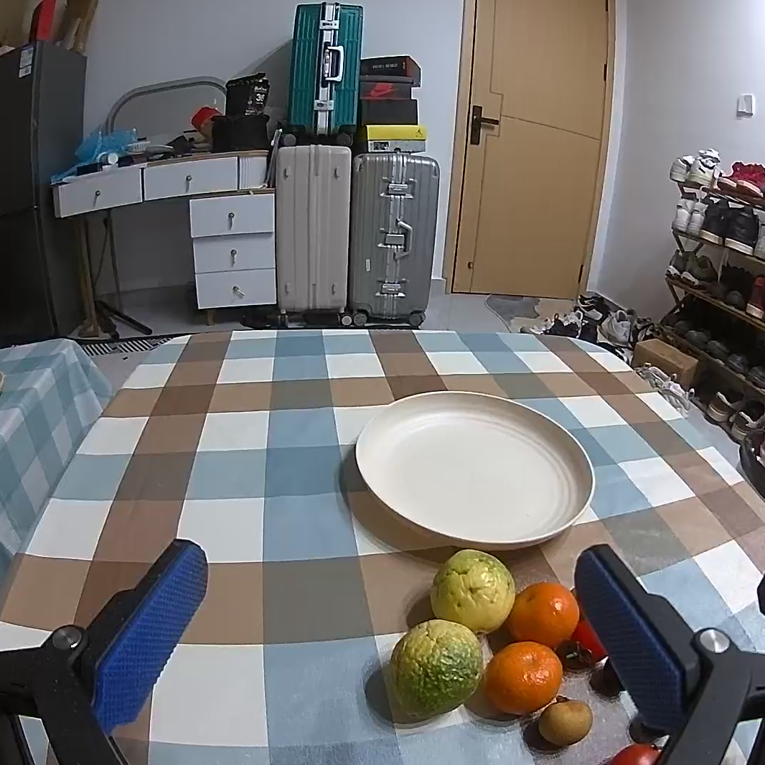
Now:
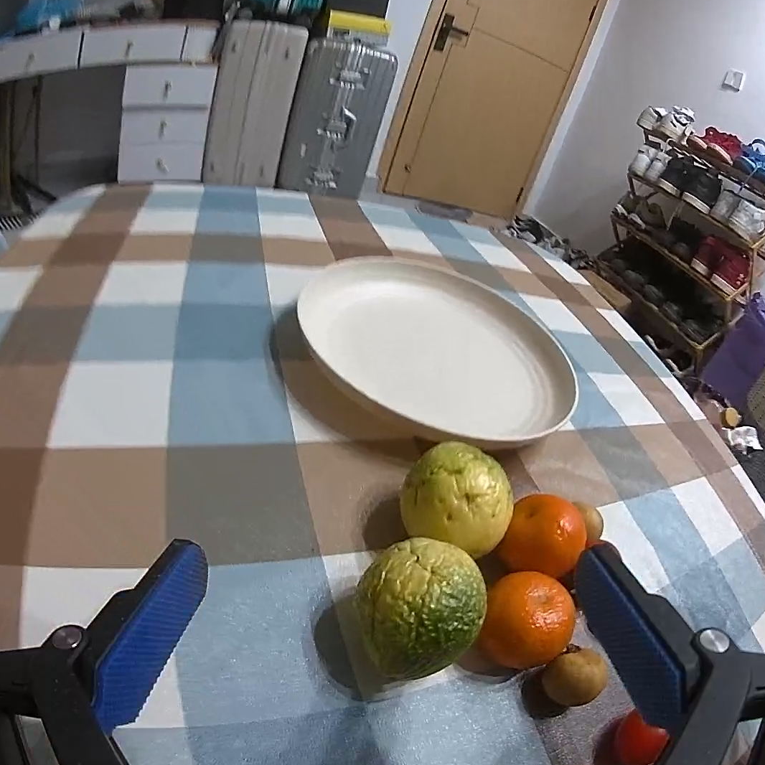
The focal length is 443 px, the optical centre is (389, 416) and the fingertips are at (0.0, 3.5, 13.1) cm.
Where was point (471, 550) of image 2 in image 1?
[475, 628]
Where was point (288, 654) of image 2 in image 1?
[345, 702]
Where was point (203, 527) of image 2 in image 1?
[290, 618]
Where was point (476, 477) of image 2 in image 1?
[479, 575]
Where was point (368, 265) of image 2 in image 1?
[416, 401]
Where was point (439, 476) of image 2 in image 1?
[452, 576]
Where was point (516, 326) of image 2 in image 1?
[546, 435]
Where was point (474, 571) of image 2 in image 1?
[471, 641]
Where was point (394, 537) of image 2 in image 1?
[421, 620]
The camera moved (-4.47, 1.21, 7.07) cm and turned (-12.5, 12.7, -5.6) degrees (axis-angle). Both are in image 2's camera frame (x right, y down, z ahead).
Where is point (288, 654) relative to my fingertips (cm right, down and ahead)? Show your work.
Match in image 1: (345, 702)
Lens distortion: too large to triangulate
Depth by eye ~ 14.5 cm
Right of the camera ~ -3.8 cm
Down from the camera ~ 8.9 cm
From the fingertips = (right, down, depth) - fingertips = (-3.8, 8.9, 14.5) - (0.0, 3.5, 13.1) = (-3.8, 5.4, 1.4) cm
Would the fingertips close on that exact spot? no
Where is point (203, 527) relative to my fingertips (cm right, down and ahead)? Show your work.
Match in image 1: (290, 618)
Lens distortion: too large to triangulate
Depth by eye ~ 17.3 cm
Right of the camera ~ -7.9 cm
Down from the camera ~ 4.7 cm
From the fingertips = (right, down, depth) - fingertips = (-7.9, 4.7, 17.3) - (0.0, 3.5, 13.1) = (-7.9, 1.2, 4.2) cm
Would the fingertips close on that exact spot? no
